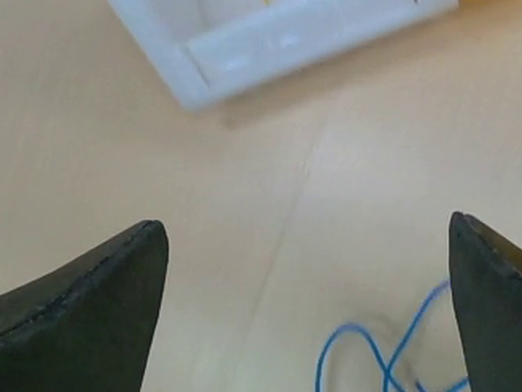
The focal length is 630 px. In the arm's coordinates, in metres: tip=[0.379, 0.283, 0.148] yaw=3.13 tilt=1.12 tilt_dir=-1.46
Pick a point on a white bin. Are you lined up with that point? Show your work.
White bin: pixel (199, 15)
Where the gripper would land if lowered vertically: (386, 261)
Error right in the image ≈ -0.081 m
Error up in the image ≈ 0.113 m
Image right, in the arm's axes = (cos(yaw), sin(yaw)) = (cos(3.13), sin(3.13)) = (-1.000, 0.012)
Image up, in the arm's axes = (-sin(yaw), cos(yaw)) = (-0.012, -1.000)
Move = error right × image right + error up × image up = -0.081 × (-1.000, 0.012) + 0.113 × (-0.012, -1.000) = (0.080, -0.114) m
New position = tip + move = (0.379, 0.283) + (0.080, -0.114) = (0.459, 0.169) m
Length of the move = √(0.080² + (-0.114)²) = 0.139 m
Lined up (within 0.02 m)? 0.139 ≥ 0.02, so no
